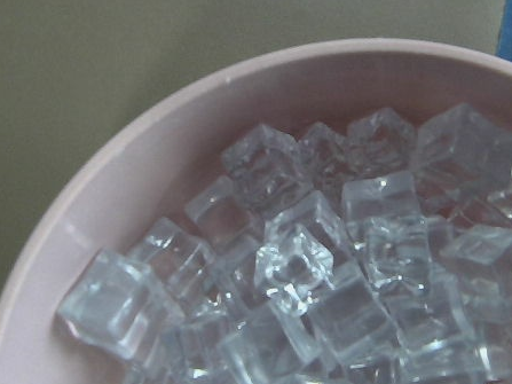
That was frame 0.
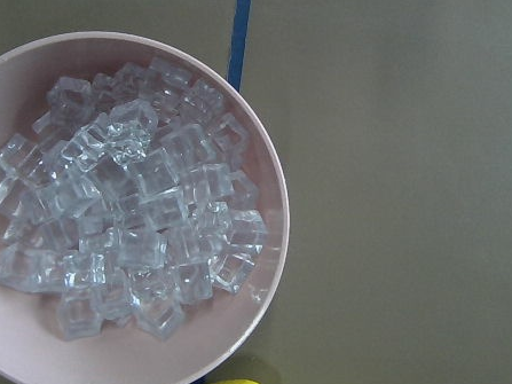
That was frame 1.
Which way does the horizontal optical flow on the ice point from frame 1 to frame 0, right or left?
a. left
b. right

b.

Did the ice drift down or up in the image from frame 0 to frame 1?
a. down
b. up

a.

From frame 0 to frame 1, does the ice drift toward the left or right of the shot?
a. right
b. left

b.

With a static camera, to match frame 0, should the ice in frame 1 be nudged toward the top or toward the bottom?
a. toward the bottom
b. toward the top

b.

